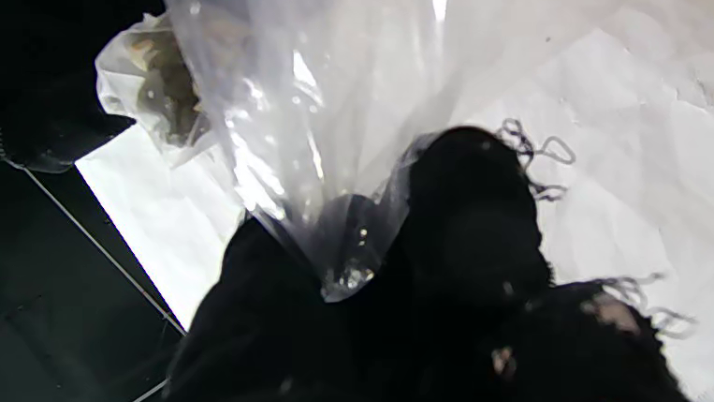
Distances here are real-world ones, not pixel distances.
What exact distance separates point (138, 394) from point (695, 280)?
2.107 metres

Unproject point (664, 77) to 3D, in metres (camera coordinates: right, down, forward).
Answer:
(0.224, -0.090, 0.347)

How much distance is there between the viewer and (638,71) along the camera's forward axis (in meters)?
0.355

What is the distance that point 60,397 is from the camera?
1.911 m

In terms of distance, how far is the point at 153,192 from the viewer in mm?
798

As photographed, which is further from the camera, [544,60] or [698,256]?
[544,60]

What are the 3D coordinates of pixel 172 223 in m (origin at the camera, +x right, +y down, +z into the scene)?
(-0.266, 0.031, 0.781)

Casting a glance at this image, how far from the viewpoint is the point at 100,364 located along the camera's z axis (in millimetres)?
2044

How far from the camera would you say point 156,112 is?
150 mm

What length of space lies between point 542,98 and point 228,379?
1.218 ft

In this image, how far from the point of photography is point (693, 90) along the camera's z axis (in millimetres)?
339

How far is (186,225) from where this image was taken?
75.8 cm

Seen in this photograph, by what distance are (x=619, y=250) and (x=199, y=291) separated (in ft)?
1.899

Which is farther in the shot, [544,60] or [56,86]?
[544,60]

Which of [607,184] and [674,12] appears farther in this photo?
[607,184]

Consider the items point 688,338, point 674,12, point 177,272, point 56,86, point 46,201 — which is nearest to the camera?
point 56,86

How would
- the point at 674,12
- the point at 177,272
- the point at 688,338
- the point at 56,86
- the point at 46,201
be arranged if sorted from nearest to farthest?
the point at 56,86, the point at 674,12, the point at 688,338, the point at 177,272, the point at 46,201

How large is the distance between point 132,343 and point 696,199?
2197 millimetres

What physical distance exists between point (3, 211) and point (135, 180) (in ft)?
5.965

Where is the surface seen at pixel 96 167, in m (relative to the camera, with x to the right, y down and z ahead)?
(-0.427, -0.058, 0.893)

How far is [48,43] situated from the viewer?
174 millimetres

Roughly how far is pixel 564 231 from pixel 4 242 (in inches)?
92.12

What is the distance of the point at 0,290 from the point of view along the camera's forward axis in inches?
80.20
